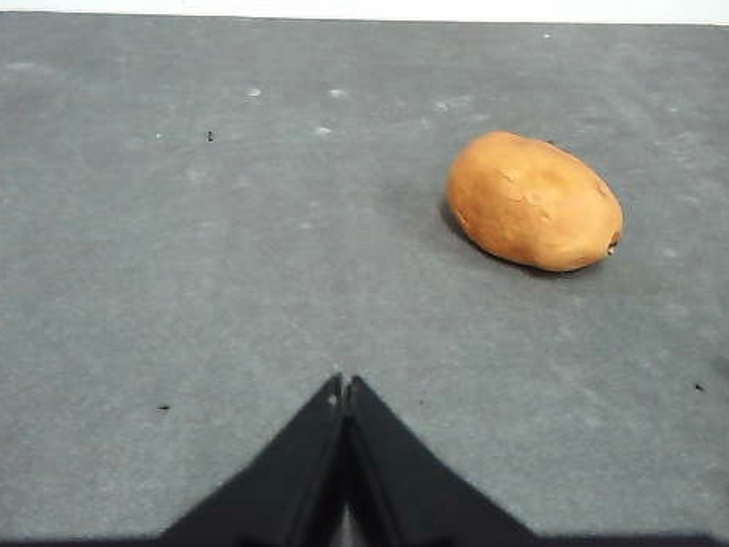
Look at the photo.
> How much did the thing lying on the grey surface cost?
The photo can't show what it cost.
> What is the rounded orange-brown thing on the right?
It looks like a sweet potato.
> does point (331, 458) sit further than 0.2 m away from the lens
no
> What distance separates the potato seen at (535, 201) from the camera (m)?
0.339 m
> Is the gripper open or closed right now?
It looks closed, with its dark fingers meeting at the tips.
